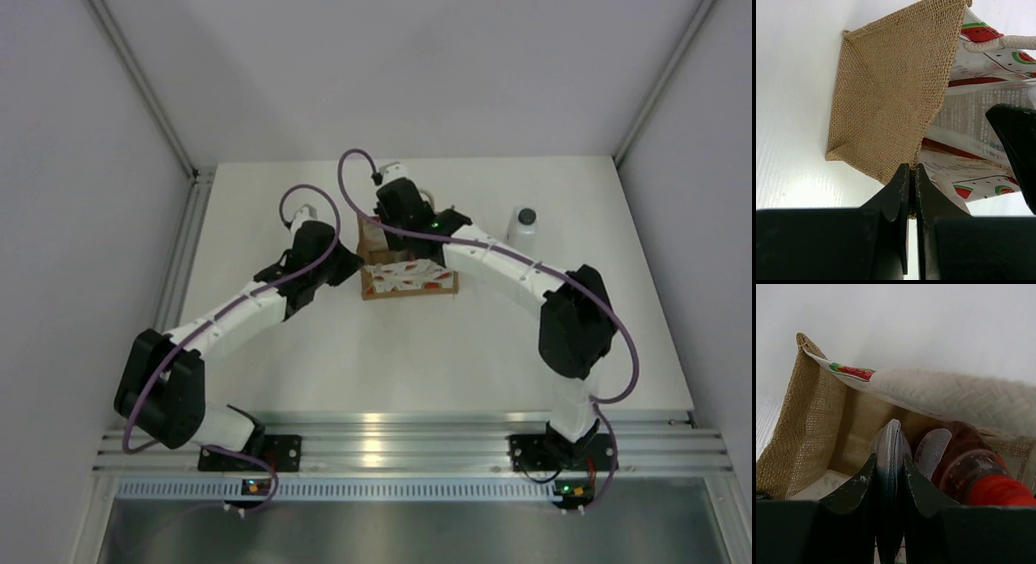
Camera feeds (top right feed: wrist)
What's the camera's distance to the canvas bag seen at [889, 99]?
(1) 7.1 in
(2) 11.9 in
(1)
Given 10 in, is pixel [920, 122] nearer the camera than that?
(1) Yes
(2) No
(1)
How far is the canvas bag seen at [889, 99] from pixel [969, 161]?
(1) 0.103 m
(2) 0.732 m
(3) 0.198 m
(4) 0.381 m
(1)
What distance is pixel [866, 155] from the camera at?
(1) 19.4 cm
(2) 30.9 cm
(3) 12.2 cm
(1)
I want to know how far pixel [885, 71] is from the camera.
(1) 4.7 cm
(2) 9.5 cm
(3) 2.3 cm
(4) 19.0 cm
(4)
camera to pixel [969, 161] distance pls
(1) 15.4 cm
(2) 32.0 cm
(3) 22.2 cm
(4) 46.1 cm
(3)
